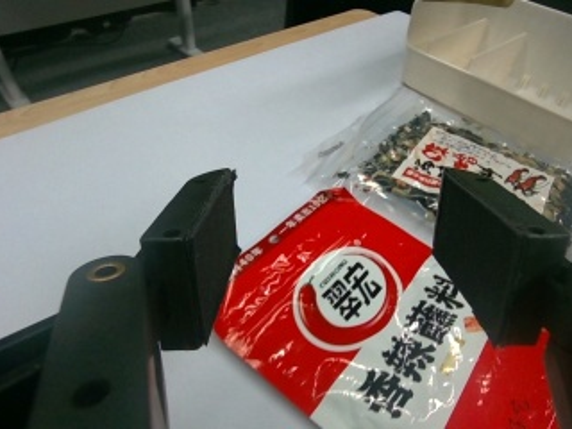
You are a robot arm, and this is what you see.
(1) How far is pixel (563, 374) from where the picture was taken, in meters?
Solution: ~0.068 m
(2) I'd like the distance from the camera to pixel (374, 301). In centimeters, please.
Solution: ~25.5 cm
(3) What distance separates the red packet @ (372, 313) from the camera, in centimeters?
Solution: ~24.7 cm
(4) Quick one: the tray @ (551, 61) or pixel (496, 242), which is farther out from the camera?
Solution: the tray @ (551, 61)
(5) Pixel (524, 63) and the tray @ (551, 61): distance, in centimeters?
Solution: ~2.9 cm
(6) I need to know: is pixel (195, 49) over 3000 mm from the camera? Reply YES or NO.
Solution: NO
